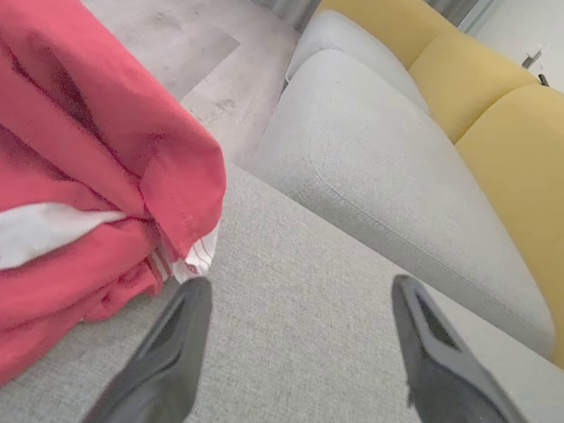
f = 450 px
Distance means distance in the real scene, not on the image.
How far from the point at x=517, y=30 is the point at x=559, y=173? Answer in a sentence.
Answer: I'd say 1.775m.
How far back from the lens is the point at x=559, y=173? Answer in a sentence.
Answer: The camera is 1.065m from the point at x=559, y=173.
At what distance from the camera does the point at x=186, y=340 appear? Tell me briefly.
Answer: Somewhere near 0.084m.
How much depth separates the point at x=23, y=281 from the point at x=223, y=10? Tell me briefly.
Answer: Something like 2.442m.
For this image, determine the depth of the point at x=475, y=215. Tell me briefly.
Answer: Somewhere near 0.863m.
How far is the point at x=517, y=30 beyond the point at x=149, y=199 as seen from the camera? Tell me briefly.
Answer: Something like 2.257m.
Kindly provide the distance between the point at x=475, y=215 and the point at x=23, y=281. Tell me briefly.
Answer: Estimated: 0.840m.
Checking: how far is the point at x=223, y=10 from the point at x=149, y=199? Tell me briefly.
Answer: roughly 2.651m
